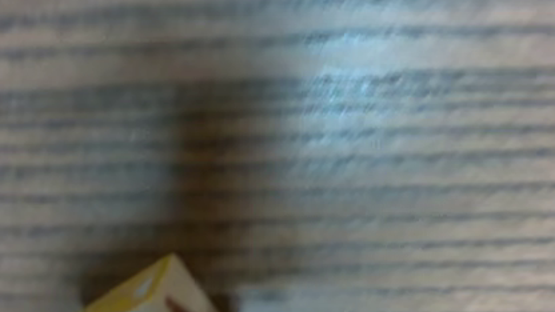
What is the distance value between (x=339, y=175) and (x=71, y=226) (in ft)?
0.224

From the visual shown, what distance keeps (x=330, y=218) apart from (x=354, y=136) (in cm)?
2.2

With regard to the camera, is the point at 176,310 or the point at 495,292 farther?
the point at 495,292

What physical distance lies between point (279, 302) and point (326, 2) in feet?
0.251

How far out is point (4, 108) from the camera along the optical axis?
103mm

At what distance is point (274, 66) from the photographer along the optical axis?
107mm

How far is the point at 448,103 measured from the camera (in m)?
0.111

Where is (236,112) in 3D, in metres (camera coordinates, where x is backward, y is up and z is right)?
(-0.107, 0.010, -0.010)

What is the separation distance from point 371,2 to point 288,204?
54mm

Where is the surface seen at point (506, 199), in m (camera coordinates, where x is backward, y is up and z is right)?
(-0.115, -0.012, 0.061)

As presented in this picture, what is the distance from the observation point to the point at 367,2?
0.108 metres

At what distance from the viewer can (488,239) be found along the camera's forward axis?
11.5 centimetres

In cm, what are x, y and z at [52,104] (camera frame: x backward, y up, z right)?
(-10.4, 1.2, -5.3)

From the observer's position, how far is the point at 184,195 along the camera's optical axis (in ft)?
0.355

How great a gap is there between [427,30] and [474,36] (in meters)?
0.012

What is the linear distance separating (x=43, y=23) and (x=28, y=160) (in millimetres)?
32

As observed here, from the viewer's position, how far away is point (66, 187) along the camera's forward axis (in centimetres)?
10.6

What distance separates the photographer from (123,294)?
10.0cm

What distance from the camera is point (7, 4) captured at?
10.2cm
